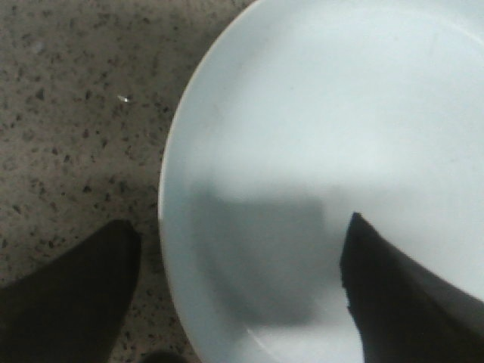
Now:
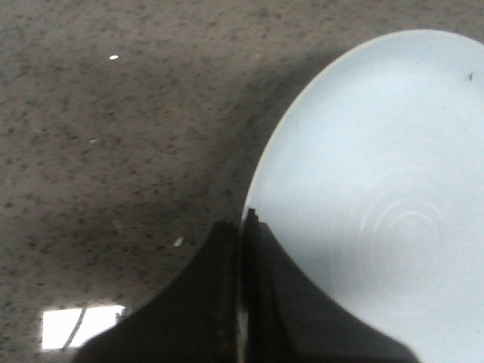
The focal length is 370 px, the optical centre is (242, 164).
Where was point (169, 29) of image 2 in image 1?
out of view
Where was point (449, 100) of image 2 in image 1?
out of view
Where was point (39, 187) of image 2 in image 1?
[124, 168]
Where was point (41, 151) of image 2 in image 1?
[127, 123]
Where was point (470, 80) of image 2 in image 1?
out of view
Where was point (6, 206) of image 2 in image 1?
[83, 188]
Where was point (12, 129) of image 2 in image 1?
[93, 92]
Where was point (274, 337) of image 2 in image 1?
on the gripper
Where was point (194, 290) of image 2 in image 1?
on the gripper
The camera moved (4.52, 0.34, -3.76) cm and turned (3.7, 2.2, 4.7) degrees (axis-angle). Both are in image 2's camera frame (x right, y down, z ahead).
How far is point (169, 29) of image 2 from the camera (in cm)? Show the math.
Same point in image 1: out of view, so can't triangulate
Depth by eye ≈ 19.3 cm
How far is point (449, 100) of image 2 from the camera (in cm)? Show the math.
Same point in image 1: out of view, so can't triangulate
Depth by eye ≈ 18.6 cm
